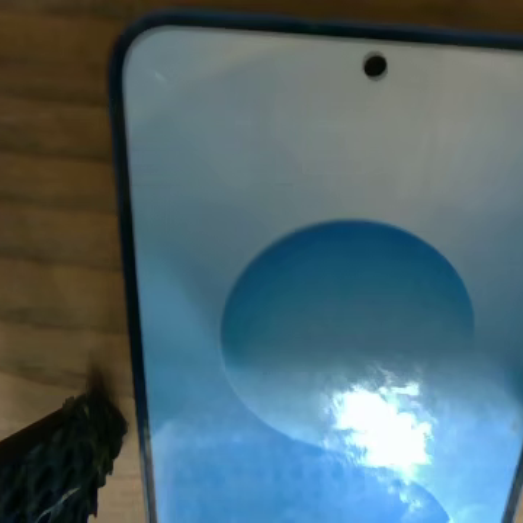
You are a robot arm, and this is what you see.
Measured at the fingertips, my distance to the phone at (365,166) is 2.1 inches.
